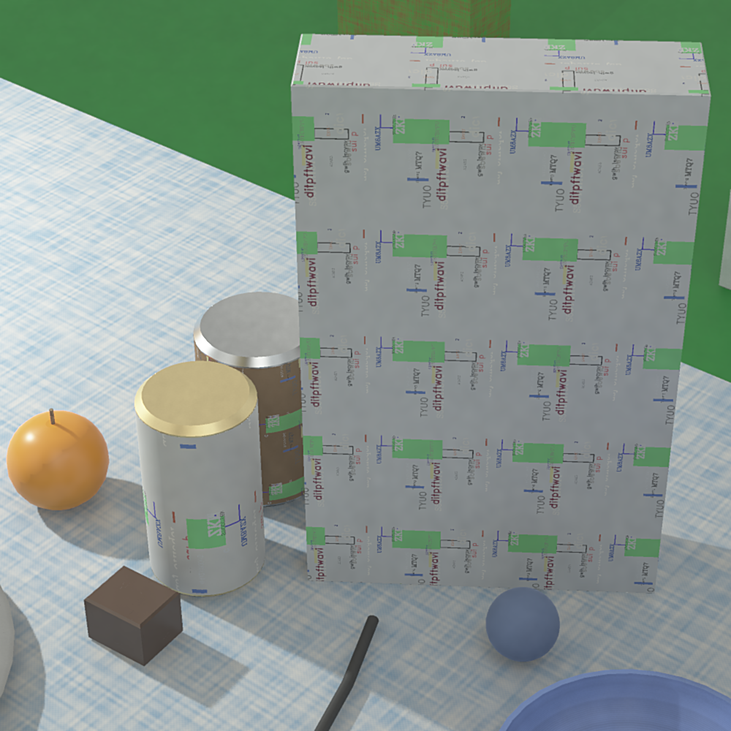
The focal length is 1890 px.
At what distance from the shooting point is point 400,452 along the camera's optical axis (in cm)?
101.1

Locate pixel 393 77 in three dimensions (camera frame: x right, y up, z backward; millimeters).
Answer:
(13, 136, -890)

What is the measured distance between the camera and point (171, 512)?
1024 millimetres

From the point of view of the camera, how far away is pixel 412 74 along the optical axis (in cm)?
89.2

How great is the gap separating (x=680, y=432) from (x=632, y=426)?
0.20m

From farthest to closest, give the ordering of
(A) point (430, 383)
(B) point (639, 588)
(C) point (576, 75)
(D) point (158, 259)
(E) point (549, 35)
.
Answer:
1. (E) point (549, 35)
2. (D) point (158, 259)
3. (B) point (639, 588)
4. (A) point (430, 383)
5. (C) point (576, 75)

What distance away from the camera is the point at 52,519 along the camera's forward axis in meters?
1.12

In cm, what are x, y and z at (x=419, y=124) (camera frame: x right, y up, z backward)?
(2.5, 11.4, -89.3)

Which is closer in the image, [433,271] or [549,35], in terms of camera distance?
[433,271]

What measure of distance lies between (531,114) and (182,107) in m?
1.98

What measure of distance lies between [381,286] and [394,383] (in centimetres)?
6.1

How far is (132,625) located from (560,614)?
23.6 cm

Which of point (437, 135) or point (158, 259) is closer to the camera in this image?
point (437, 135)

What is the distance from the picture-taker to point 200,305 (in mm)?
1296

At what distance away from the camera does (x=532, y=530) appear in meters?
1.04

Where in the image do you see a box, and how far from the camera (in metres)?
(493, 303), 0.951 metres

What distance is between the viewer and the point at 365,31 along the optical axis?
277.9cm

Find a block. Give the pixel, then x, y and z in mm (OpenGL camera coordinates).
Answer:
[134, 615], at (-123, -133, -1006)

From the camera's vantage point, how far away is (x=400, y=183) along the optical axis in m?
0.91
